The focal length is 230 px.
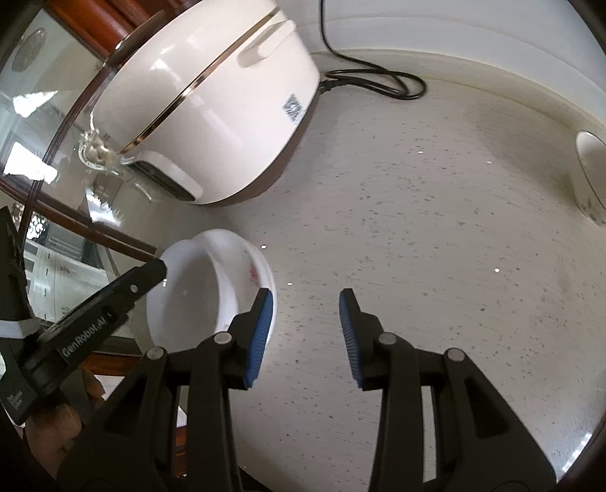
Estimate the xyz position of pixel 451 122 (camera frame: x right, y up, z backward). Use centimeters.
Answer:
(17.9, 14.6, -22.1)

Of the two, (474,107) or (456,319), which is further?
(474,107)

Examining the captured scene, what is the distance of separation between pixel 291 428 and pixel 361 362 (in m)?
0.164

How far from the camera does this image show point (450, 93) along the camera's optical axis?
236 mm

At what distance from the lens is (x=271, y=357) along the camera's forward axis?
0.634 ft

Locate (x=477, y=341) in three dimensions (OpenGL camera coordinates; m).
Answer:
(0.142, -0.083, -0.143)

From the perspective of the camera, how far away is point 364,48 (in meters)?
0.259

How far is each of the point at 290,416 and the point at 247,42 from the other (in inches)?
13.59

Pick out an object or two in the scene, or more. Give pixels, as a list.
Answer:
- flowered outer bowl [261, 273]
- inner bowl [189, 295]

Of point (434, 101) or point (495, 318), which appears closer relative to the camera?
point (495, 318)

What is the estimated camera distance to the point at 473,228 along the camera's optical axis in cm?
17.6

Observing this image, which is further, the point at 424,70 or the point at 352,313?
the point at 424,70

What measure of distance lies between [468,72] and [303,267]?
346 millimetres

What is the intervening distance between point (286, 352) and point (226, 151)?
0.647ft

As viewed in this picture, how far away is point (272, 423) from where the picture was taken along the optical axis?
16.8 centimetres

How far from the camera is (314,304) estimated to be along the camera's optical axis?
7.78 inches

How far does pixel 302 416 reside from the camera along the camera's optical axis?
0.542ft

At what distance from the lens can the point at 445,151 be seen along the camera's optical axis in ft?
0.691
